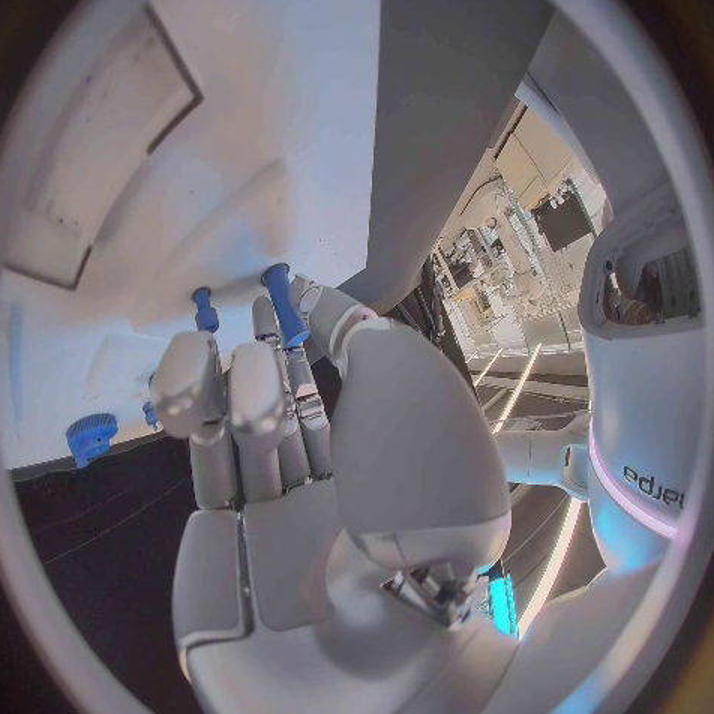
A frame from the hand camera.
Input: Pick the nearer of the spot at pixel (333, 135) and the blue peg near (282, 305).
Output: Of the blue peg near (282, 305) and the spot at pixel (333, 135), the one nearer the lens is the spot at pixel (333, 135).
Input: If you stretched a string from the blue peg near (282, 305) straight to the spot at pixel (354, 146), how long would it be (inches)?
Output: Measured in 3D, the distance from the blue peg near (282, 305) to the spot at pixel (354, 146) is 3.4in.
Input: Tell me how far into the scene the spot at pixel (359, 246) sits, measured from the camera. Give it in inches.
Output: The distance from the camera to the spot at pixel (359, 246) is 7.0in.
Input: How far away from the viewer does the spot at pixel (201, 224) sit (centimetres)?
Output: The depth of the spot at pixel (201, 224) is 6.4cm.
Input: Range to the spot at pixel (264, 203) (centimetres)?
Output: The distance from the camera to the spot at pixel (264, 203) is 8.1cm.
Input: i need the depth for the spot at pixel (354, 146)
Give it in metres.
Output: Measured from the camera, the spot at pixel (354, 146) is 0.082m away.
